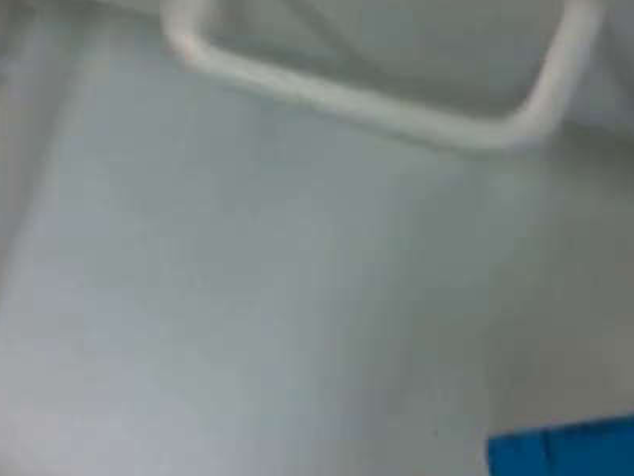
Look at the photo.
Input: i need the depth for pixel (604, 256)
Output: Approx. 11 in.
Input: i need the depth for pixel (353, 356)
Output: Approx. 12 in.
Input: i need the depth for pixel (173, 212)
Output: Approx. 12 in.
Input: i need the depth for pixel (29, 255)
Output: Approx. 12 in.
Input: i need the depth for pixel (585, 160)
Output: Approx. 11 in.
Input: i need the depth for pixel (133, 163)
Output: Approx. 12 in.
